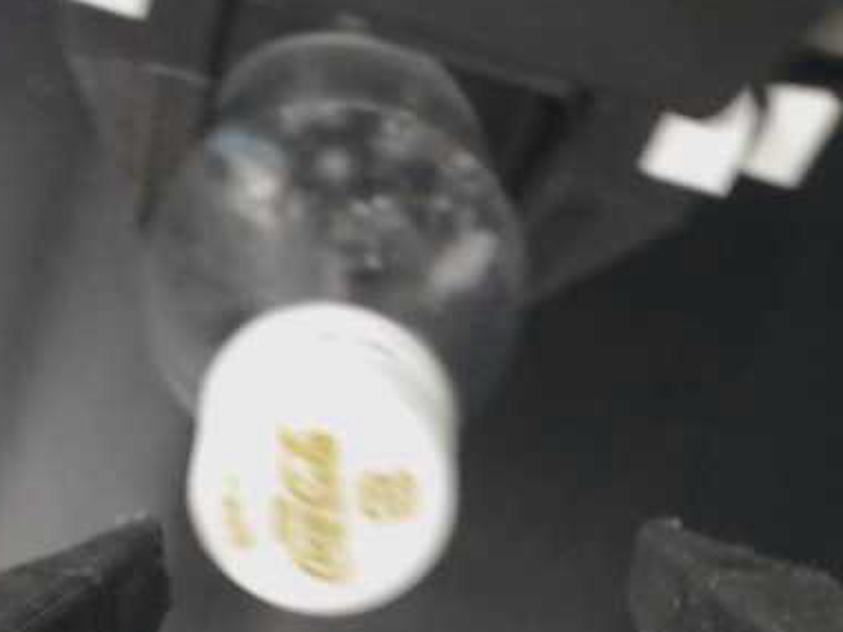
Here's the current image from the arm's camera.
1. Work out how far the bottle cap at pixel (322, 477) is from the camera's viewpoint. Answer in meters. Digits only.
0.168
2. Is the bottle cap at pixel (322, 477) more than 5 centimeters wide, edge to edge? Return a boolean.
false
